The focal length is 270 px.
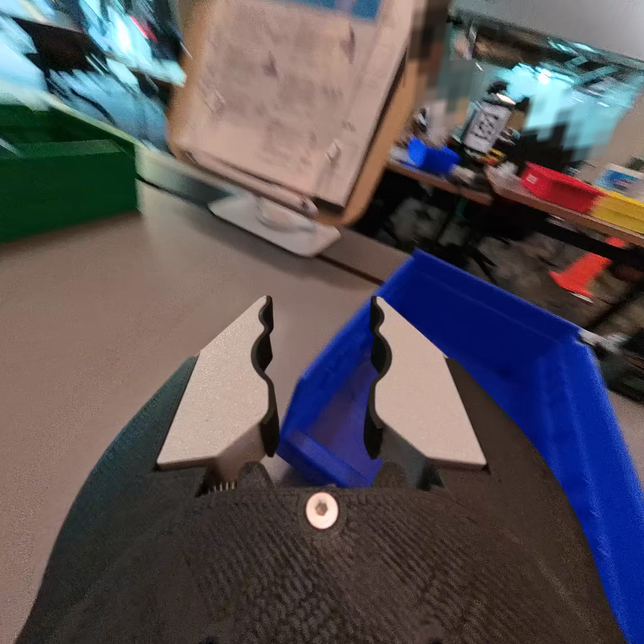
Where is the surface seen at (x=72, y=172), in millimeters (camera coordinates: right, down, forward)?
(-315, -189, 342)

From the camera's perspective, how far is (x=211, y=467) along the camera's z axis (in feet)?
0.202

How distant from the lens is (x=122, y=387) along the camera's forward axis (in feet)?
0.780

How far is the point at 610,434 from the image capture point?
0.209 metres

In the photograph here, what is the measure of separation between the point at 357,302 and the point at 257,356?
13.24 inches

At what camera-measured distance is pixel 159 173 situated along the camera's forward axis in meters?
0.586

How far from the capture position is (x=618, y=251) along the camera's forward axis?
4.455 feet

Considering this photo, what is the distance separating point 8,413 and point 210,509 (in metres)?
0.266

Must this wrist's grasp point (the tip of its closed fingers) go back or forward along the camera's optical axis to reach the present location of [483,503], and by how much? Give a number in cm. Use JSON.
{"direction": "back", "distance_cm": 9.8}

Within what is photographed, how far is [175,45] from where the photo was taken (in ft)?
10.768

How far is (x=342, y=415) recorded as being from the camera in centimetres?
27.1

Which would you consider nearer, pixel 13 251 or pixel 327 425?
pixel 327 425

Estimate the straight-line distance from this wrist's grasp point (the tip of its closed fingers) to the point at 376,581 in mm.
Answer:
124

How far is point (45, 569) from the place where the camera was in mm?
154

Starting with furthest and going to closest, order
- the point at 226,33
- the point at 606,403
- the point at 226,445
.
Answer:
the point at 226,33, the point at 606,403, the point at 226,445

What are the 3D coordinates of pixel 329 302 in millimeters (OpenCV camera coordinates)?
(11, -29, 403)

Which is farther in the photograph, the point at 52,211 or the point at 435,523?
the point at 52,211

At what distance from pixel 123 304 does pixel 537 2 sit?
25.685ft

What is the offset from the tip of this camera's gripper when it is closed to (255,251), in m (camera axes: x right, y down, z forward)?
(-0.112, -0.105, 0.302)

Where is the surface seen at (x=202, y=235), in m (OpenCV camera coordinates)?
(-0.199, -0.145, 0.450)

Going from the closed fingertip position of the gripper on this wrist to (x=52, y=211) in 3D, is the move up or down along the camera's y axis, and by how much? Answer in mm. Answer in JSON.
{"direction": "up", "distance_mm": 128}

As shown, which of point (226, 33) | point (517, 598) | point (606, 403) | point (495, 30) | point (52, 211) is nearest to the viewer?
point (517, 598)

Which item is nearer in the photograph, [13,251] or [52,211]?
[13,251]

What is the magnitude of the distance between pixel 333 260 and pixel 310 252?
4.5 cm

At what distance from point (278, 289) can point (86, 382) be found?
0.234 meters

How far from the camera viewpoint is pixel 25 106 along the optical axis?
1.370 feet

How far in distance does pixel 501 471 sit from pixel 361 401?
9.23 inches
